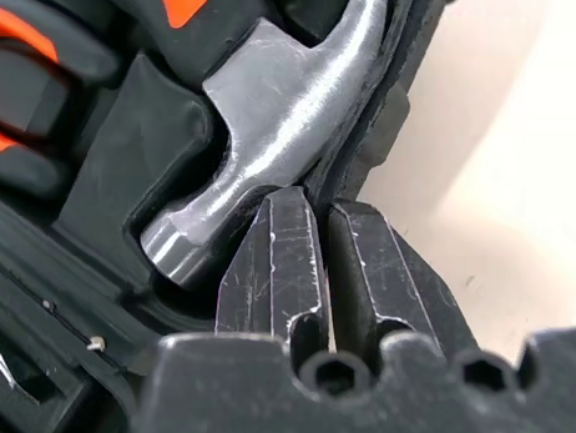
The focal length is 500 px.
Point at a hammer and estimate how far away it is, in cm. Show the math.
Pixel: (282, 95)
Opposite edges: (235, 51), (330, 135)
Apparent size = √((330 − 235)² + (135 − 51)²) = 127 px
Actual size ≈ 2.8 cm
Depth = focal length × actual size ÷ apparent size = 500 × 2.8 ÷ 127 = 11.0 cm
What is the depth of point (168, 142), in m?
0.119
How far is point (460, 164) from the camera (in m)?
0.136
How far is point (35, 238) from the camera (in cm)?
12.7
